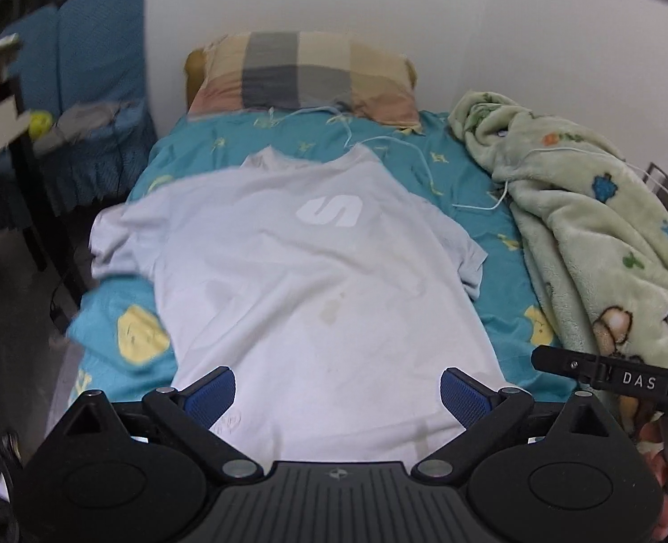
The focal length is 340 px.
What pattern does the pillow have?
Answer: Large checks or plaid
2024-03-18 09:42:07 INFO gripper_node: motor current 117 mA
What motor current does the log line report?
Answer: 117 mA
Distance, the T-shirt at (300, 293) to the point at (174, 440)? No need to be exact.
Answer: 28 cm
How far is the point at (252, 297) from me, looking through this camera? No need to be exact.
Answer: 33 cm
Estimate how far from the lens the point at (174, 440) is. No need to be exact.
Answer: 7 cm
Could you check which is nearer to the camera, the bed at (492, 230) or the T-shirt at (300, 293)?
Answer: the T-shirt
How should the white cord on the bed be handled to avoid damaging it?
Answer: Lift it gently without yanking
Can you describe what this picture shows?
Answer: A white T-shirt is spread out on a bed with a teal sheet, with a pillow behind it, a fuzzy blanket to the right and black gripper jaws in the foreground.
